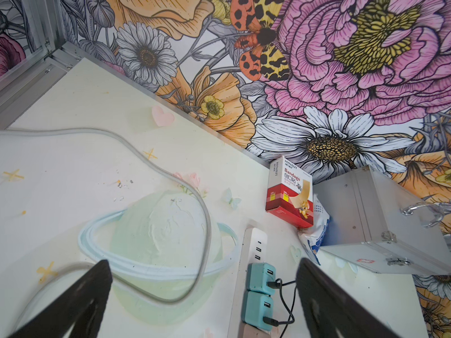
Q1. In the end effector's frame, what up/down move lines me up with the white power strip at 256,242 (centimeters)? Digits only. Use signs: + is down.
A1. 21.9

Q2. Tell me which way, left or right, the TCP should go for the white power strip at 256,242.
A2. right

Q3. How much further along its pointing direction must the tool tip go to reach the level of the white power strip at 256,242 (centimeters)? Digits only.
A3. 21.2

